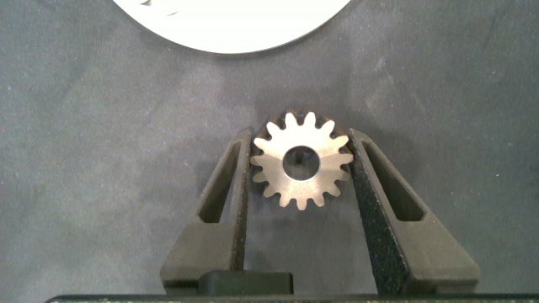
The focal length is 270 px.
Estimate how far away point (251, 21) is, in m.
0.112
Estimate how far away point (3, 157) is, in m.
0.147
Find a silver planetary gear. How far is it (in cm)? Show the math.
Pixel: (301, 142)
Edge pixels: (294, 198), (309, 112)
Size in the image = √((309 − 294)² + (198 − 112)²) = 87 px
Real size ≈ 3.8 cm
Depth = focal length × real size / size in the image = 270 × 3.8 / 87 = 11.8 cm
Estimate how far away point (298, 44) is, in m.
0.119
